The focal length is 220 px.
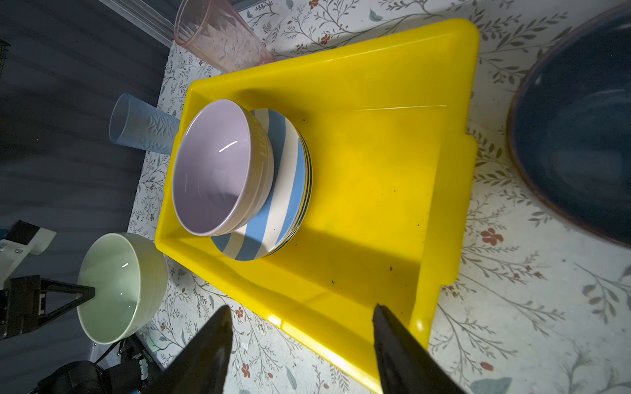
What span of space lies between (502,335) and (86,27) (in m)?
0.919

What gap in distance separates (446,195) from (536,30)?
19.8 cm

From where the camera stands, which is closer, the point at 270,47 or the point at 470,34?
the point at 470,34

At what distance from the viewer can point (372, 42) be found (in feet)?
0.601

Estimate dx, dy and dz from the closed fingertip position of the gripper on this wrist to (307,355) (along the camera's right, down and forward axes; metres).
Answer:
(0.005, 0.142, 0.184)

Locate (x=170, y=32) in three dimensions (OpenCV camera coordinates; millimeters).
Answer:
(-401, -448, 662)

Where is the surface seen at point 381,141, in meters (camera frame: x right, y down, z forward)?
(0.092, -0.057, 0.263)

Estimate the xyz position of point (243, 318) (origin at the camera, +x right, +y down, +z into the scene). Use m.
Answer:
(-0.094, 0.185, 0.343)

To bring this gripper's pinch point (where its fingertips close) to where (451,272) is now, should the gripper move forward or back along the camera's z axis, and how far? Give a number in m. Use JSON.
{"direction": "forward", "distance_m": 0.039}

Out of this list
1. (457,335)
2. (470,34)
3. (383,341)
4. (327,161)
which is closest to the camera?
(383,341)

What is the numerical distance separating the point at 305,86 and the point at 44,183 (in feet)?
2.206

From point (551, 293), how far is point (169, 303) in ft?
1.866

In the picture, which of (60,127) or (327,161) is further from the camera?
(60,127)

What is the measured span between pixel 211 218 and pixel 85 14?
643 millimetres

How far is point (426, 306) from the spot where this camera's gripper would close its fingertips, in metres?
0.090

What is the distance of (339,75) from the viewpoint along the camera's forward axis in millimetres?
223

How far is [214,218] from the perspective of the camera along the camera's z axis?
0.288 m

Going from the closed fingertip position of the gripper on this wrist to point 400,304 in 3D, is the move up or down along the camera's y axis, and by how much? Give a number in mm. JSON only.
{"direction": "down", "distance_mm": 57}

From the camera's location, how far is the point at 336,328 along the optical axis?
189 millimetres

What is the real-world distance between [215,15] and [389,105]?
9.19 inches

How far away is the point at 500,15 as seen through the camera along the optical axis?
0.219m

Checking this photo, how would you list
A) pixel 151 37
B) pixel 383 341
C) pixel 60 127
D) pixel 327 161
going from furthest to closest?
pixel 151 37
pixel 60 127
pixel 327 161
pixel 383 341

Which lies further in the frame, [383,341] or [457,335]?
[457,335]

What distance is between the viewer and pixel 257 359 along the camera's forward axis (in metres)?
0.318

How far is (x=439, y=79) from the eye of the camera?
7.62 inches

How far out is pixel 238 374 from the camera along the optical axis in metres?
0.333

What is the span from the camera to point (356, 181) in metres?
0.272
